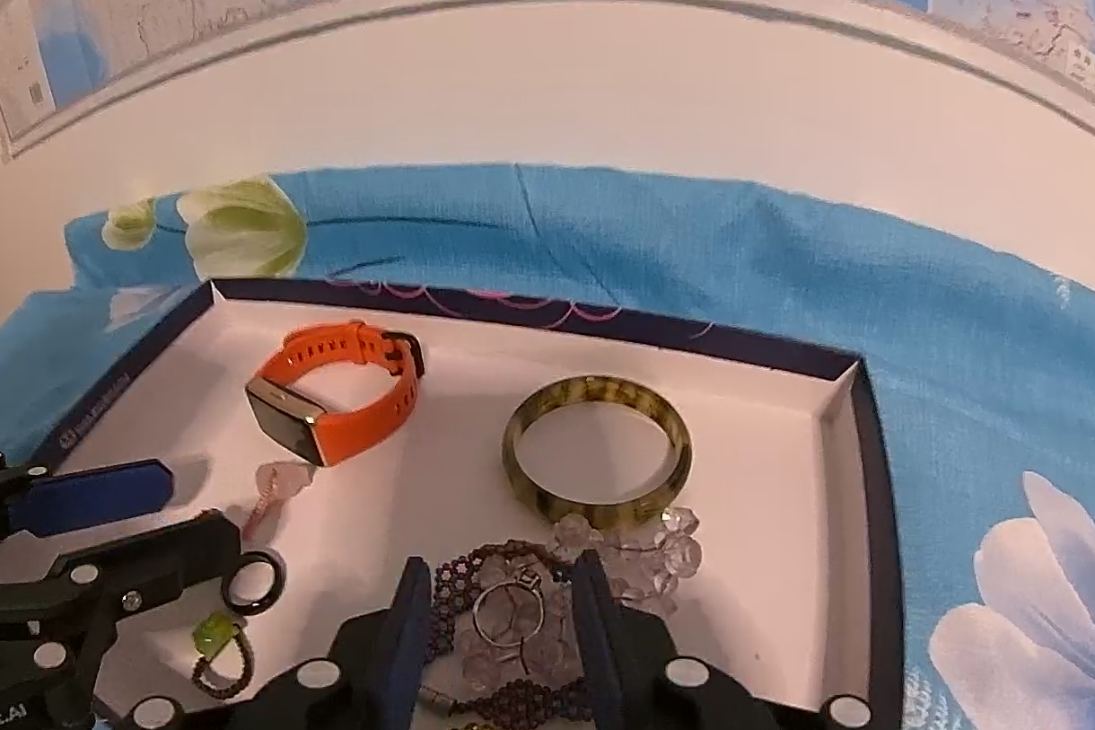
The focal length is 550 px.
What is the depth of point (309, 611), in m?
0.151
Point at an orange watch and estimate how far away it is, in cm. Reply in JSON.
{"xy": [323, 436], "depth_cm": 17.8}
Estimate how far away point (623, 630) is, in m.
0.090
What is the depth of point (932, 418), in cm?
17.1
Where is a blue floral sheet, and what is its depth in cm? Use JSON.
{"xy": [951, 331], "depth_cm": 20.8}
